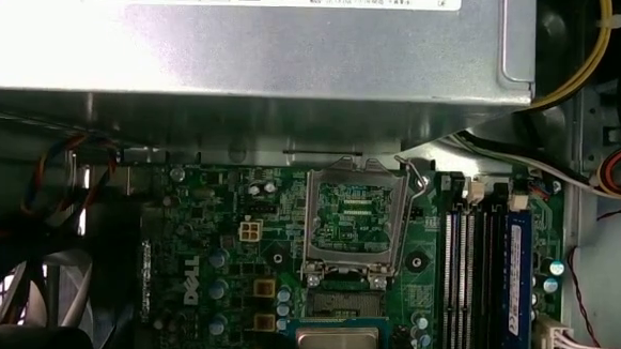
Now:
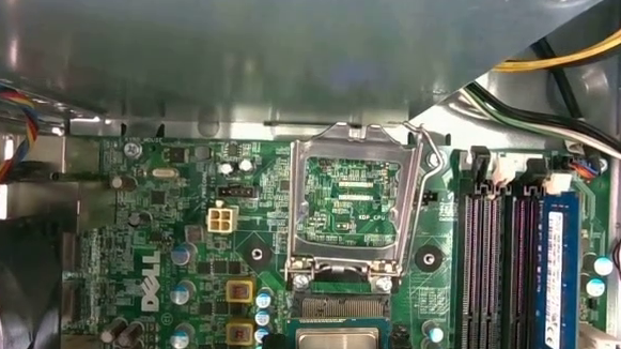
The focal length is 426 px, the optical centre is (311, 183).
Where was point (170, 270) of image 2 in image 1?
[207, 271]
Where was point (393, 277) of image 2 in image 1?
[388, 277]
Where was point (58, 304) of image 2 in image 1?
[133, 297]
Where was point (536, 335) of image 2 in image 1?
[502, 323]
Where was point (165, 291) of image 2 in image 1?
[203, 288]
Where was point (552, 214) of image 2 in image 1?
[513, 227]
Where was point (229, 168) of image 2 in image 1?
[256, 190]
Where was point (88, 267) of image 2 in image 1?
[141, 268]
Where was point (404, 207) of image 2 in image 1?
[396, 222]
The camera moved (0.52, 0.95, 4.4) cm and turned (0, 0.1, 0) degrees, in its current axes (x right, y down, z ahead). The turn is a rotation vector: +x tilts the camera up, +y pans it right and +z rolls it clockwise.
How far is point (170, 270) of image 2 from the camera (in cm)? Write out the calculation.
Match in image 1: (207, 271)
Lens distortion: small
With the camera's turn undone = (207, 271) rotated by (0, -0.1, 0) degrees = (206, 271)
Shift in x = 206 - 170 = 36 px
Pixels from centre = 206 - 311 = -105 px
Depth = (focal length * move right - pixels from centre * move ahead) / shift = (426 * 0.52 - (-105) * 4.4) / 36 = (221.52 - (-462)) / 36 = 683.52 / 36 = 19.0 cm
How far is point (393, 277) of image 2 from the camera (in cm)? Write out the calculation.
Match in image 1: (388, 277)
Lens distortion: small
With the camera's turn undone = (388, 277) rotated by (0, -0.1, 0) degrees = (387, 277)
Shift in x = 387 - 393 = -6 px, too small to triangulate
Depth ≈ 18.3 cm
